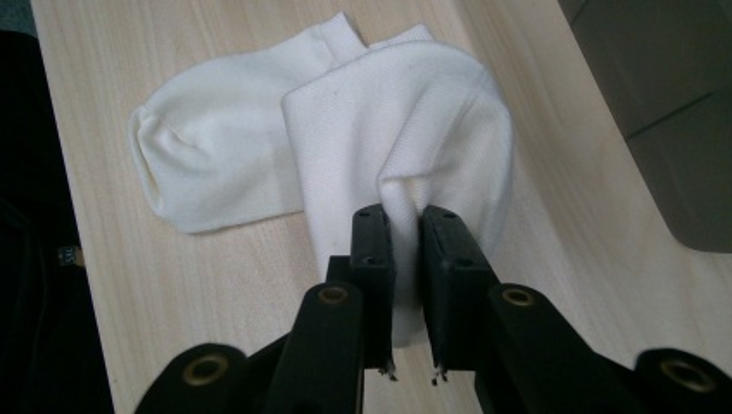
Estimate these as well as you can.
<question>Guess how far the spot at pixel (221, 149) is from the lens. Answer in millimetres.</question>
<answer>Measured from the camera, the spot at pixel (221, 149) is 172 mm away.</answer>
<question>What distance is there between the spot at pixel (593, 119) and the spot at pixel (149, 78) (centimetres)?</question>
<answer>The straight-line distance between the spot at pixel (593, 119) and the spot at pixel (149, 78) is 21.3 cm.</answer>
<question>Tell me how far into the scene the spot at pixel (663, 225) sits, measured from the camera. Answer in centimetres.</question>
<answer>Measured from the camera, the spot at pixel (663, 225) is 16.1 cm away.</answer>
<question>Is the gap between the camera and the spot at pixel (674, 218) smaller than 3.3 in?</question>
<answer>No</answer>
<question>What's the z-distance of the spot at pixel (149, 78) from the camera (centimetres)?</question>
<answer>The camera is separated from the spot at pixel (149, 78) by 18.6 cm.</answer>
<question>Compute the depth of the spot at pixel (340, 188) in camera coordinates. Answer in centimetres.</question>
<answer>The spot at pixel (340, 188) sits 10.9 cm from the camera.</answer>
